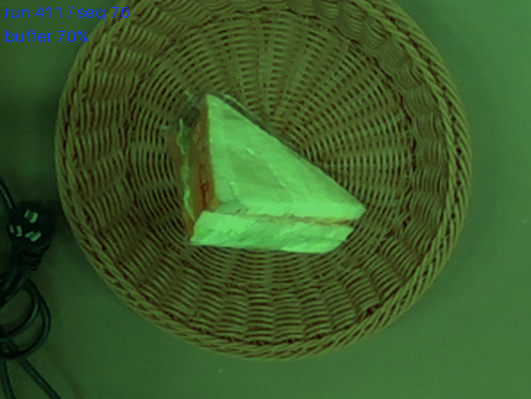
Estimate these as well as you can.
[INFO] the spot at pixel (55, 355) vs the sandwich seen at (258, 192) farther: The spot at pixel (55, 355)
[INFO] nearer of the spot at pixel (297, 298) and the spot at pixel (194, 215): The spot at pixel (194, 215)
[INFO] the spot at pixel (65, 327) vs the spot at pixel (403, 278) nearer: The spot at pixel (403, 278)
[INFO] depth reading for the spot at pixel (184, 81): 51.7 cm
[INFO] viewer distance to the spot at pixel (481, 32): 49.5 cm
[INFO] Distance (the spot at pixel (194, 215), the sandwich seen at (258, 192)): 4.2 cm
